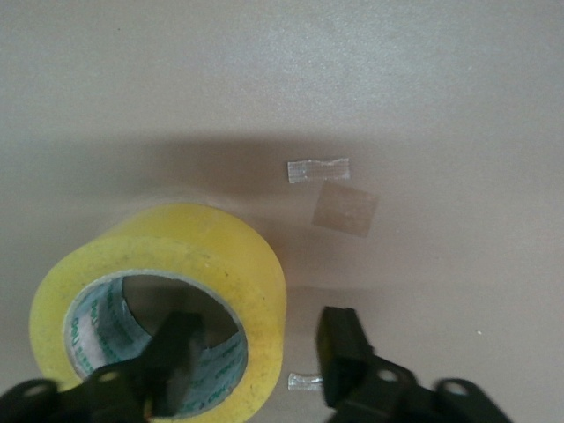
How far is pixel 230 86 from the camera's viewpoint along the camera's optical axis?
0.16 m

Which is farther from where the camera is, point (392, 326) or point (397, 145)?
point (392, 326)

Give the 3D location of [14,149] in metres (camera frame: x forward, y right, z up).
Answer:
(0.172, -0.137, 0.032)

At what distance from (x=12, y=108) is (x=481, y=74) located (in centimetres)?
22.5

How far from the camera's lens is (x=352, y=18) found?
0.15 m

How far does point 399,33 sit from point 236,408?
0.18m

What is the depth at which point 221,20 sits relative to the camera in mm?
153

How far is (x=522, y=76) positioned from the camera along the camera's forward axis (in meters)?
0.15

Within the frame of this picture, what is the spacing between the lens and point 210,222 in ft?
0.51

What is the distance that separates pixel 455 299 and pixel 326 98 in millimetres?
129

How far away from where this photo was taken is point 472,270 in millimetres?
182

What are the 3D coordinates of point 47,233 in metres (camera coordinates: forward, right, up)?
(0.184, -0.129, -0.011)

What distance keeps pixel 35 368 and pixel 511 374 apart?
0.29 metres

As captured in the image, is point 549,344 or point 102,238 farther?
point 549,344

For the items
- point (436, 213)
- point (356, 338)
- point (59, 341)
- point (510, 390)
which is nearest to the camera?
point (356, 338)

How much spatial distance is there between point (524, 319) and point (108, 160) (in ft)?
0.79

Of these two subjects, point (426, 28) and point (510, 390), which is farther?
point (510, 390)

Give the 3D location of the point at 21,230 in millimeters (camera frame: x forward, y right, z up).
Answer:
(184, -143, -10)

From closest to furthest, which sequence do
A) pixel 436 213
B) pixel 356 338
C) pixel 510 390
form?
pixel 356 338, pixel 436 213, pixel 510 390

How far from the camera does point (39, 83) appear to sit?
162 millimetres

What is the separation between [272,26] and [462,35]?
8.5 centimetres

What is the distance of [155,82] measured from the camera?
0.528 feet

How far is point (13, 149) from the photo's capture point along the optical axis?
172 millimetres
